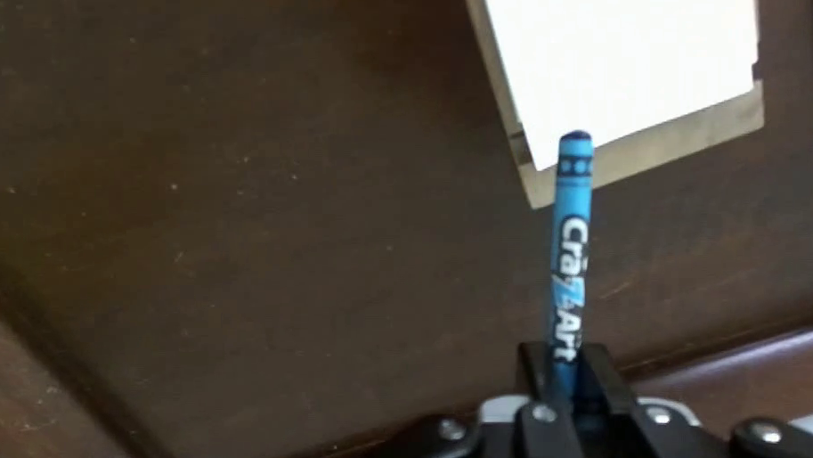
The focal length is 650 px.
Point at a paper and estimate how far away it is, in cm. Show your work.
Location: (624, 55)
Endpoints: (507, 77), (752, 77)
Apparent size = 752 - 507 = 245 px
Real size ≈ 7.6 cm
Depth = focal length · real size / apparent size = 650 · 7.6 / 245 = 20.2 cm
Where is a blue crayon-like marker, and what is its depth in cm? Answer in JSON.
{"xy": [576, 149], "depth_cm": 14.6}
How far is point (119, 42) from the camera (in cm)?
20.4
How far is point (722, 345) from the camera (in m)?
0.295
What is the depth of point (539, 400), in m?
0.137
